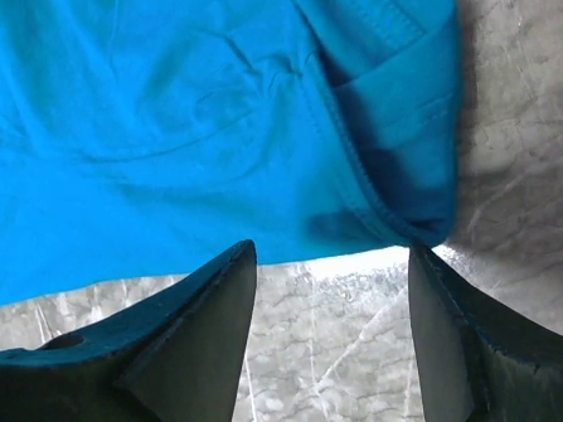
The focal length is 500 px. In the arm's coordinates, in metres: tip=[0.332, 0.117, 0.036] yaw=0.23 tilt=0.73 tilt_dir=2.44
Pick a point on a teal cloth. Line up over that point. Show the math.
Teal cloth: pixel (163, 59)
Spot straight below the gripper: (359, 233)
Error right in the picture ≈ -0.078 m
Error up in the picture ≈ 0.054 m
Picture right, in the arm's axes = (cos(yaw), sin(yaw)) = (cos(0.23), sin(0.23)) = (0.974, 0.228)
Picture up, in the arm's axes = (-sin(yaw), cos(yaw)) = (-0.228, 0.974)
Move = error right * picture right + error up * picture up = -0.078 * (0.974, 0.228) + 0.054 * (-0.228, 0.974) = (-0.088, 0.035) m
New position = tip + move = (0.332, 0.117) + (-0.088, 0.035) = (0.244, 0.152) m
Distance to move = sqrt((-0.088)^2 + 0.035^2) = 0.095 m
Lined up before the move (within 0.02 m)? 0.095 >= 0.02, so no
